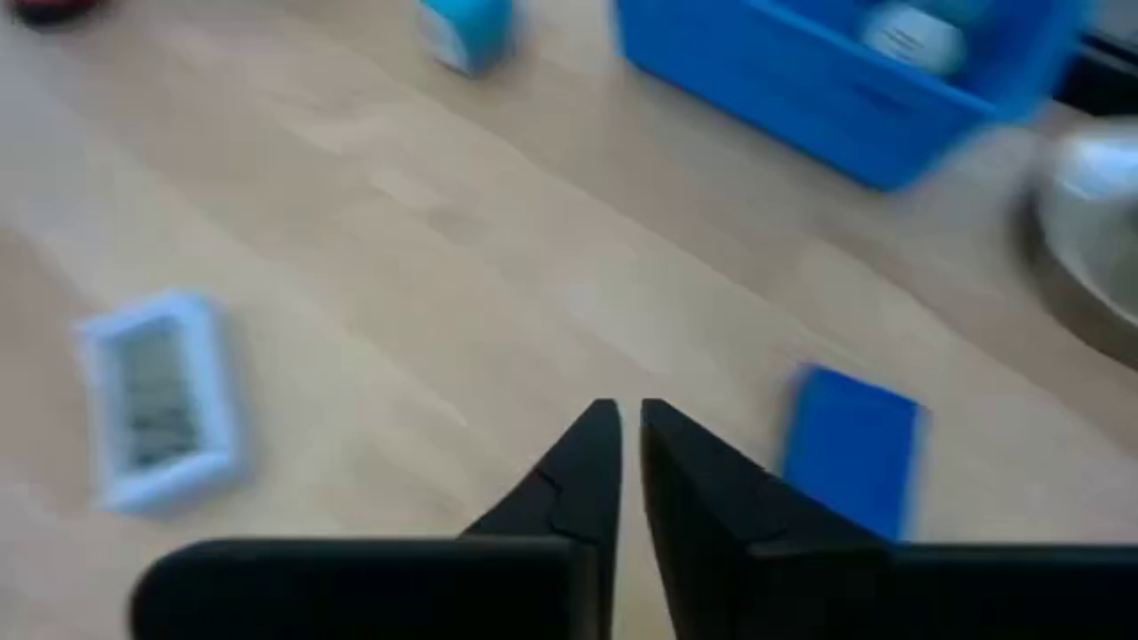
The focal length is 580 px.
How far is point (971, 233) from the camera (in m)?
0.22
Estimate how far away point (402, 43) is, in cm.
25.7
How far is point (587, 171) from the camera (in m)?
0.23
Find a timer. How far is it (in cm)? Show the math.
Pixel: (160, 400)
Edges: (150, 299), (178, 507)
Size in the image = √((178 − 150)² + (507 − 299)²) = 210 px
True size ≈ 6.8 cm
Distance from the camera = focal length × true size ÷ size in the image = 580 × 6.8 ÷ 210 = 18.8 cm
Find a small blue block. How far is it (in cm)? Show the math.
Pixel: (854, 443)
Edges: (785, 434), (916, 467)
Size in the image = √((916 − 785)² + (467 − 434)²) = 135 px
True size ≈ 3.8 cm
Distance from the camera = focal length × true size ÷ size in the image = 580 × 3.8 ÷ 135 = 16.3 cm
